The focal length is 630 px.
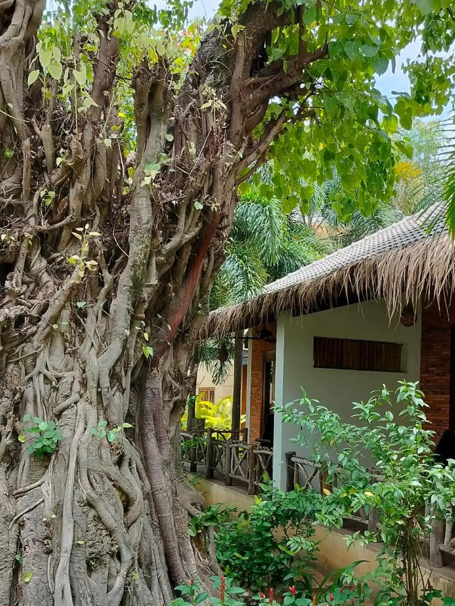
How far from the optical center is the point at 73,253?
367 centimetres

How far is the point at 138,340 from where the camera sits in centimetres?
393

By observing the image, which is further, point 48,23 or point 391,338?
point 391,338

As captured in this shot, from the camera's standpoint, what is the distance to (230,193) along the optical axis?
4.28 meters

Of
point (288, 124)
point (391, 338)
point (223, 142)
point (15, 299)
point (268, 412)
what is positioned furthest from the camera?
point (268, 412)

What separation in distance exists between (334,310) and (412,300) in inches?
98.9

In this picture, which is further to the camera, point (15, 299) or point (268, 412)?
point (268, 412)

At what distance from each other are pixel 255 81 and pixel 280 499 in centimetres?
327

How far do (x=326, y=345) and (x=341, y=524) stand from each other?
4.02m

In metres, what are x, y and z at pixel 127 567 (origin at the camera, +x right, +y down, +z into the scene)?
(-0.54, 1.44, 3.28)

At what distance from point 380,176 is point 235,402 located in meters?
7.34

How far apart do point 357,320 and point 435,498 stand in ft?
18.1

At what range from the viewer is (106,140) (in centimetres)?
364

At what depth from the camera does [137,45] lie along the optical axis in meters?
3.80

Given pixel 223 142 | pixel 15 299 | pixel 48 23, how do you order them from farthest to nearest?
pixel 48 23
pixel 223 142
pixel 15 299

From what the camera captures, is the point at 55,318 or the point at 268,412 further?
the point at 268,412

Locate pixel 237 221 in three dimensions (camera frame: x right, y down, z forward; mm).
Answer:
(207, -1725, 13658)

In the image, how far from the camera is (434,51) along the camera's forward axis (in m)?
6.01

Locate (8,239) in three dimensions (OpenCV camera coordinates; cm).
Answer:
(-122, -35, 351)

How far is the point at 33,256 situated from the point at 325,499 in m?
2.55

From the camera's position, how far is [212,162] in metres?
4.02

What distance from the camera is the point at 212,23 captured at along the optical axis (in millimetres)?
4696

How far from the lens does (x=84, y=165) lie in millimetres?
3555
